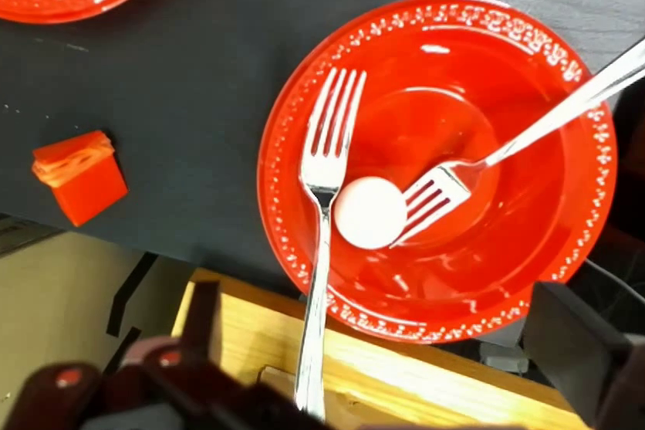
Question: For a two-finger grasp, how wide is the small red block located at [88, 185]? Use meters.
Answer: 0.044 m.

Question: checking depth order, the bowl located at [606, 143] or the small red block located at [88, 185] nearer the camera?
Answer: The bowl.

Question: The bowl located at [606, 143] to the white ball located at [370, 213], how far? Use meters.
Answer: 0.118 m.

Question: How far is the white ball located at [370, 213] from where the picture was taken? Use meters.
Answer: 0.313 m.

